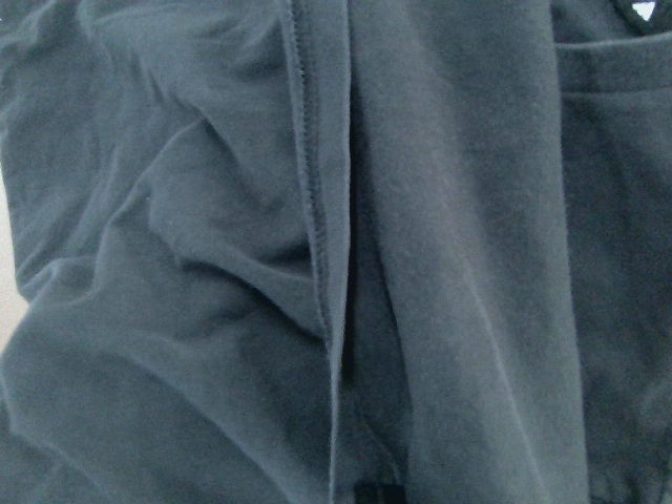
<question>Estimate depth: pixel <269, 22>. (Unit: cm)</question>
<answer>18.5 cm.</answer>
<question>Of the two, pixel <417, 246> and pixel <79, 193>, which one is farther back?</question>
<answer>Pixel <79, 193>.</answer>
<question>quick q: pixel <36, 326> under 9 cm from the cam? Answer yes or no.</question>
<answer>No.</answer>
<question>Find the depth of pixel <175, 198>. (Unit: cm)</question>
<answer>18.6 cm.</answer>
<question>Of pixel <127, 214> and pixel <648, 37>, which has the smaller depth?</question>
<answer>Pixel <648, 37>.</answer>
